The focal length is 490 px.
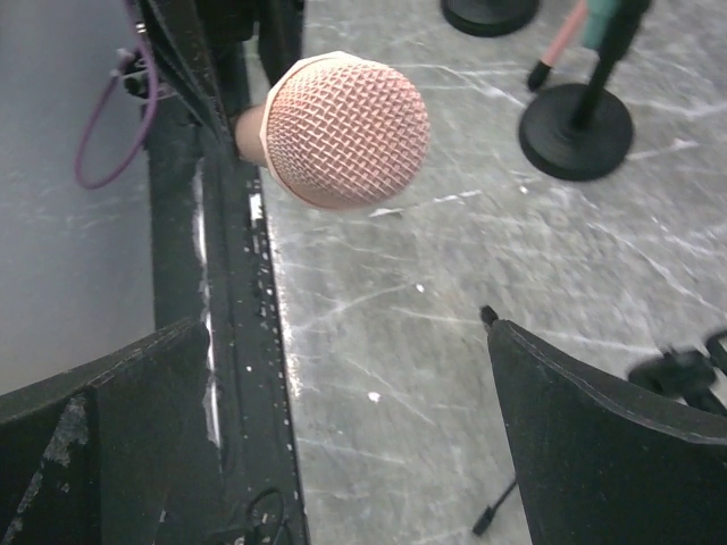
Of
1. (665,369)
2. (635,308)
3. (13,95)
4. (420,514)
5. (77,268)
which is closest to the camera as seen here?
(665,369)

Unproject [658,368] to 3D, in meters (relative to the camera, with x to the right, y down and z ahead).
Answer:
(0.116, 0.038, 0.193)

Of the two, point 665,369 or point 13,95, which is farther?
point 13,95

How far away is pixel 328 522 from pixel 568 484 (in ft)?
1.143

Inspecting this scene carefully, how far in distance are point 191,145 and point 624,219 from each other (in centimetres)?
44.9

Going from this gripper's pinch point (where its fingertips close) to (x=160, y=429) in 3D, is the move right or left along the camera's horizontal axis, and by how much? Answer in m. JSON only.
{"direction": "left", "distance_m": 0.043}

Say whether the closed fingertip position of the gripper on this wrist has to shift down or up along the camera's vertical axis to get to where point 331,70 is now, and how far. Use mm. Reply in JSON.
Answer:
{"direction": "up", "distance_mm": 75}

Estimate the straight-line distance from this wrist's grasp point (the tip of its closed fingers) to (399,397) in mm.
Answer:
290

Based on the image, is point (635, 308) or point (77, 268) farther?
point (77, 268)

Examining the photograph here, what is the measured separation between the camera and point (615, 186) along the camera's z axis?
0.471 meters

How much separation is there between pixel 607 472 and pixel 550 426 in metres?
0.024

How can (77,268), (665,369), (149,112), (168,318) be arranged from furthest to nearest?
1. (149,112)
2. (77,268)
3. (168,318)
4. (665,369)

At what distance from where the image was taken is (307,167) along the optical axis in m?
0.138

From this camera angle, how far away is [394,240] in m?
0.476

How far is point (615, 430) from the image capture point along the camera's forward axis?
0.248 ft

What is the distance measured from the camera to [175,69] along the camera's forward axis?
0.851ft

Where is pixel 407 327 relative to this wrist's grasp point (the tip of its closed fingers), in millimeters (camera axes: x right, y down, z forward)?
(45, 32, 295)

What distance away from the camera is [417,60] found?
0.551 m

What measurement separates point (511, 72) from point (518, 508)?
43.0 centimetres

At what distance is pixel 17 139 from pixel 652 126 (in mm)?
701

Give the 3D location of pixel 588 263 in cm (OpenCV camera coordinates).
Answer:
(20.5, -0.8, 44.6)

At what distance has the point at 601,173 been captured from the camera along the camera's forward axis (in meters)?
0.469

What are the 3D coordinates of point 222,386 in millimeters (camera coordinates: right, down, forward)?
(-127, 102, 441)

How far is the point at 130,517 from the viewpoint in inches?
4.06

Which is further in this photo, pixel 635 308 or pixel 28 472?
pixel 635 308

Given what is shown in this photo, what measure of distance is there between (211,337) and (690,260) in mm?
439

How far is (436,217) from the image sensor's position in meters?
0.480
